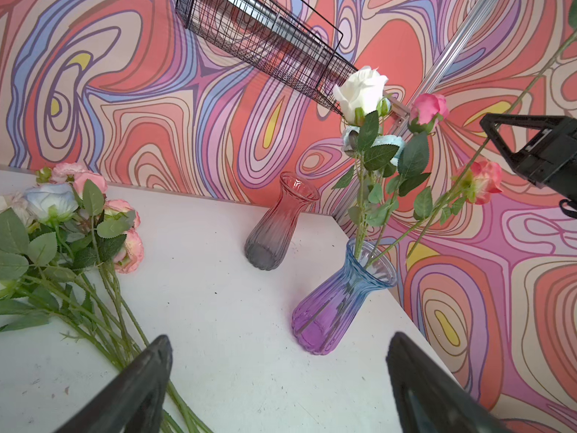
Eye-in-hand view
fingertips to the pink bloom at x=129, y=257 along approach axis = 28.9 centimeters.
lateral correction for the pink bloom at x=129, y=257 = Left.
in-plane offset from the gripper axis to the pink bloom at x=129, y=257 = Left: 25.4 centimeters, down: 17.6 centimeters.
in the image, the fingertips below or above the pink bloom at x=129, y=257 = Below.
